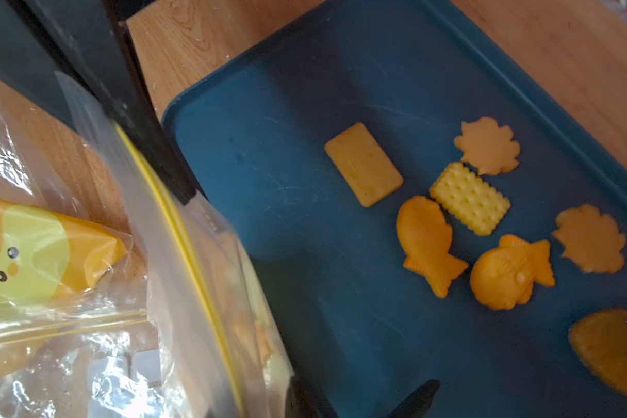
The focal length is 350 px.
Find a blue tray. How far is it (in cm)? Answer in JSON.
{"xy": [383, 60], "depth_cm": 29.7}
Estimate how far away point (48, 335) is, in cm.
23.8
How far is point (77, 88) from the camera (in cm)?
9.3
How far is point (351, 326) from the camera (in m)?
0.239
